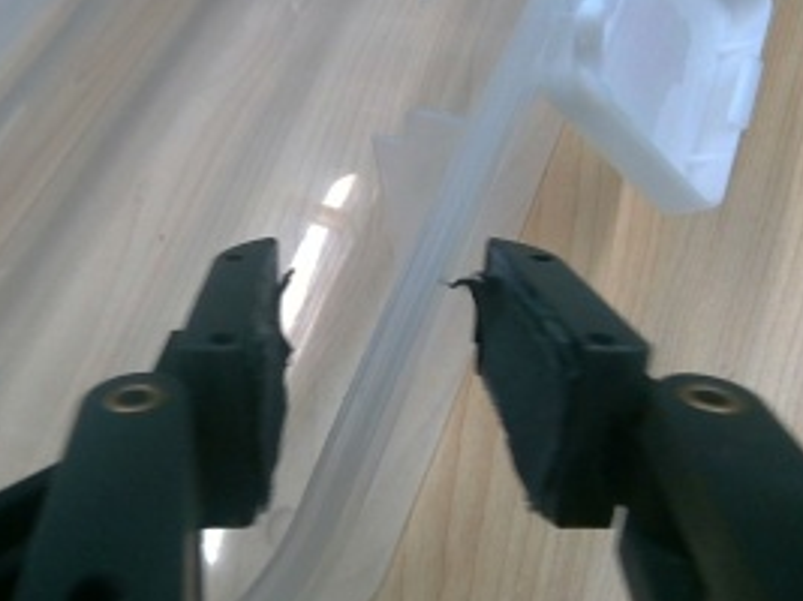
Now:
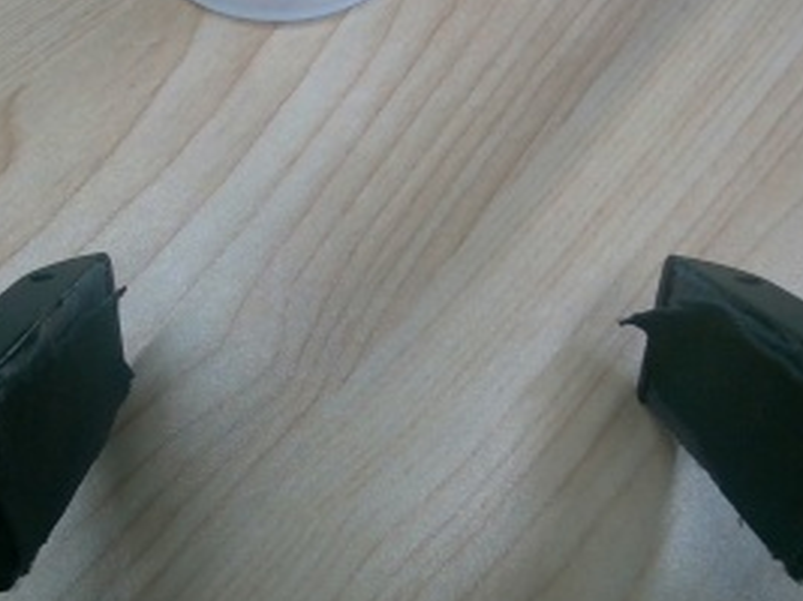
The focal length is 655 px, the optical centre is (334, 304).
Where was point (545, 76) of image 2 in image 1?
out of view
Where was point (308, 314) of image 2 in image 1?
out of view
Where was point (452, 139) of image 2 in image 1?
out of view
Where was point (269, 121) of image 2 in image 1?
out of view
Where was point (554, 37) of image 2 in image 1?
[532, 585]
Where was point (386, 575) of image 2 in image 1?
out of view
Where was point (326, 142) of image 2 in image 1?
out of view
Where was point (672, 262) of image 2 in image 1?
on the gripper
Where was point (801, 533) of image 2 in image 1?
on the gripper
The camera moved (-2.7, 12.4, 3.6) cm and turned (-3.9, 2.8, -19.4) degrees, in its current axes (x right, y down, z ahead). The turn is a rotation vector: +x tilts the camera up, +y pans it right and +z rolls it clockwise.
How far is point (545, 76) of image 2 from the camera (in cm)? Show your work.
Match in image 1: out of view, so can't triangulate
Depth ≈ 12.7 cm
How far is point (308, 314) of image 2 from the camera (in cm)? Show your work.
Match in image 1: out of view, so can't triangulate
Depth ≈ 10.6 cm
